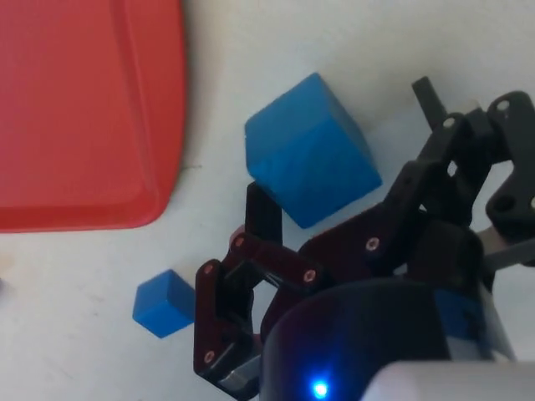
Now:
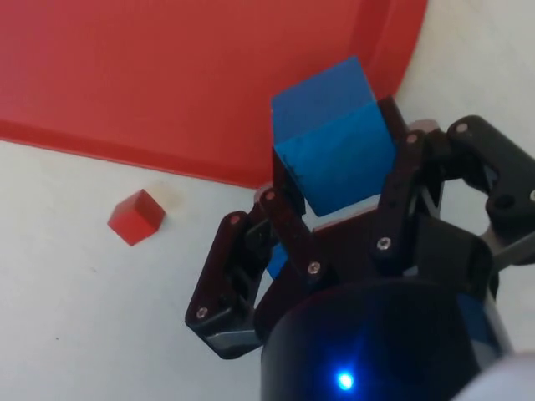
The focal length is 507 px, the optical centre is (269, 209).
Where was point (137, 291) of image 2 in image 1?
[18, 368]
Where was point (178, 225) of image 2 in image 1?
[21, 287]
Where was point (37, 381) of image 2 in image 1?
out of view
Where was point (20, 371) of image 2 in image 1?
out of view
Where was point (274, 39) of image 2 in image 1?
[10, 33]
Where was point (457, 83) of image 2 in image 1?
[283, 32]
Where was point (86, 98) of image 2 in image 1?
out of view
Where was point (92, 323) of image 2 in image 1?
out of view
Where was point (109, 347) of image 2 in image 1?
out of view
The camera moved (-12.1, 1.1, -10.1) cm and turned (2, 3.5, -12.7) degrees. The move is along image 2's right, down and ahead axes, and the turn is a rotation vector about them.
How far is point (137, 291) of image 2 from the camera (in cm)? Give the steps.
Match in image 1: (18, 368)
Lens distortion: small
With the camera's turn undone = (18, 368) rotated by (-2, -3.5, 12.7) degrees = (-57, 328)
Disparity in x = -57 - 137 = -194 px
Pixels from centre = -57 - 269 = -326 px
Depth = (focal length × move right - pixels from centre × move ahead) / disparity = (507 × (-12.1) - (-326) × (-10.1)) / (-194) = (-6134.7 - 3292.6) / (-194) = -9427.3 / (-194) = 48.6 cm
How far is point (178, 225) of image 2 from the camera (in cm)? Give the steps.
Match in image 1: (21, 287)
Lens distortion: small
With the camera's turn undone = (21, 287) rotated by (-2, -3.5, 12.7) degrees = (-33, 246)
Disparity in x = -33 - 178 = -211 px
Pixels from centre = -33 - 269 = -302 px
Depth = (focal length × move right - pixels from centre × move ahead) / disparity = (507 × (-12.1) - (-302) × (-10.1)) / (-211) = (-6134.7 - 3050.2) / (-211) = -9184.9 / (-211) = 43.5 cm
